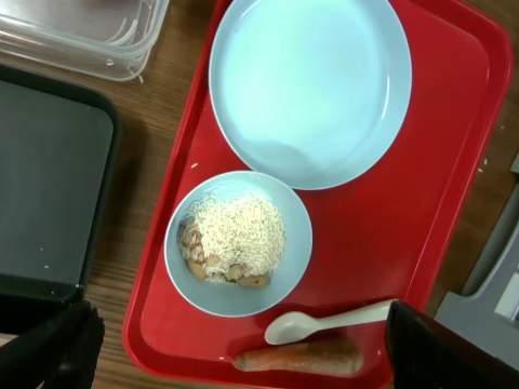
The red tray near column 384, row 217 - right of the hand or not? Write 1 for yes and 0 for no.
1

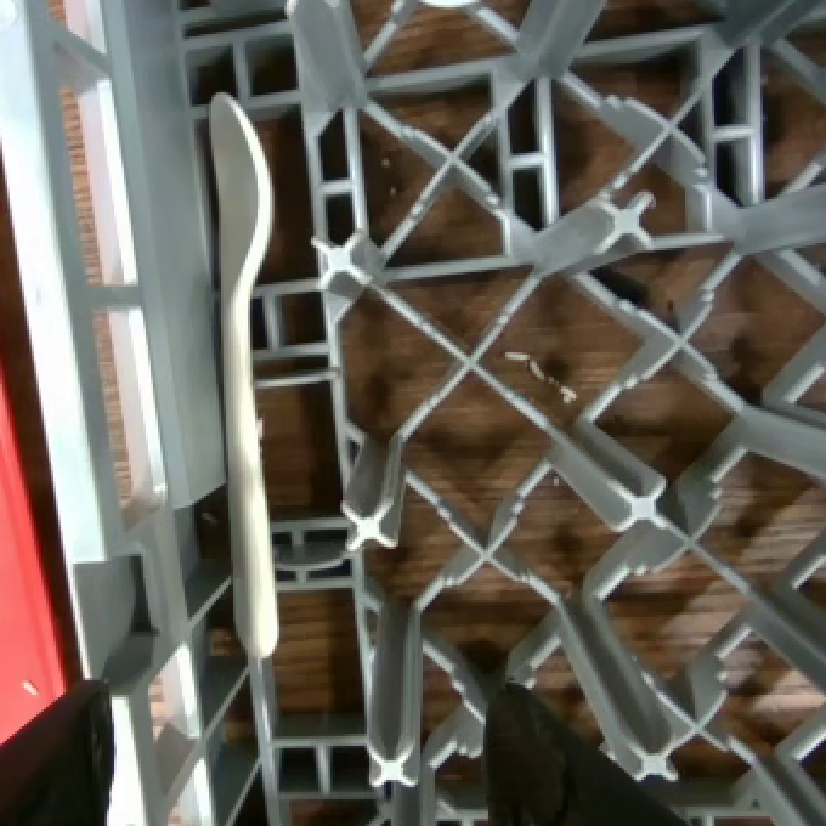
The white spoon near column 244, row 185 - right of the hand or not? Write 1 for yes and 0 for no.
0

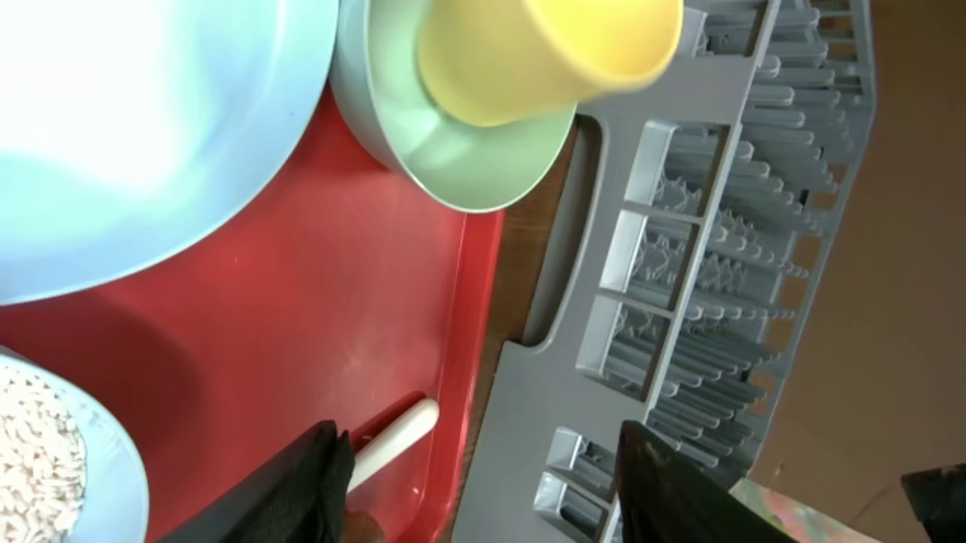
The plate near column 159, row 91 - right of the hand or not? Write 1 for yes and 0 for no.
0

